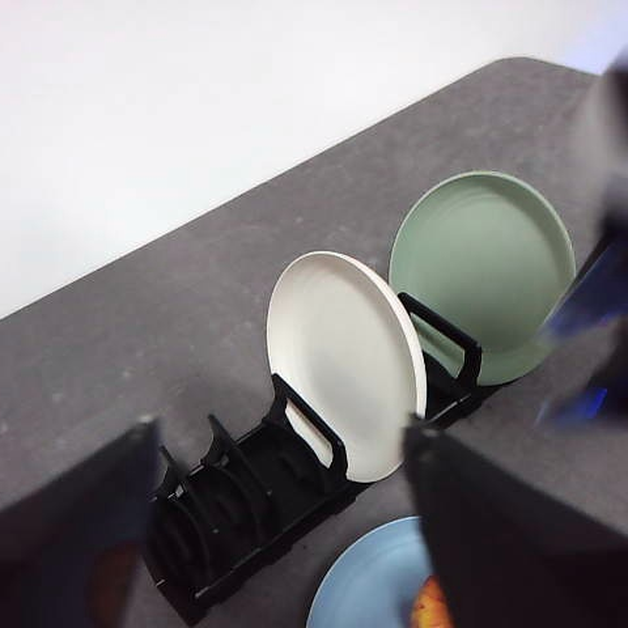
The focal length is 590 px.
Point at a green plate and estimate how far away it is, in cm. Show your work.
Location: (483, 251)
Edges: (424, 195), (541, 322)
Span in pixels = sqrt((541 - 424)^2 + (322 - 195)^2) = 173 px
Actual span: about 16.1 cm
Distance = focal length * actual span / span in pixels = 590 * 16.1 / 173 = 54.9 cm
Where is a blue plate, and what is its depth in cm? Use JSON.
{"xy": [372, 582], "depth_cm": 46.6}
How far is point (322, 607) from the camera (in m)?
0.45
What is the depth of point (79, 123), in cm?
75.1
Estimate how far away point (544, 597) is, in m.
0.07
